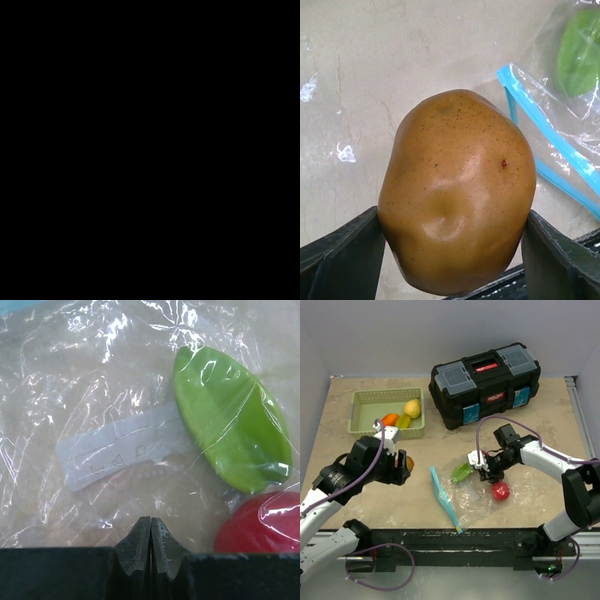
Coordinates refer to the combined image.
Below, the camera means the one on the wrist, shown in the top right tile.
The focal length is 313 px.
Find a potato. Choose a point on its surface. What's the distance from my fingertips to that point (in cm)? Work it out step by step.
Where the fingertips would meet: at (454, 213), depth ~ 14.8 cm
Potato: at (457, 189), depth ~ 11.5 cm
Forward = object depth - fingertip depth = 11.5 - 14.8 = -3.3 cm
Right of the fingertips ~ 0.3 cm
Down from the fingertips ~ -1.4 cm
Distance = sqrt(forward**2 + right**2 + down**2) = sqrt((-3.3)**2 + 0.3**2 + (-1.4)**2) = 3.6 cm
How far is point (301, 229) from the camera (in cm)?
30.1
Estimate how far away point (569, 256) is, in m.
0.09
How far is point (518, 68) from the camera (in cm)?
33.5
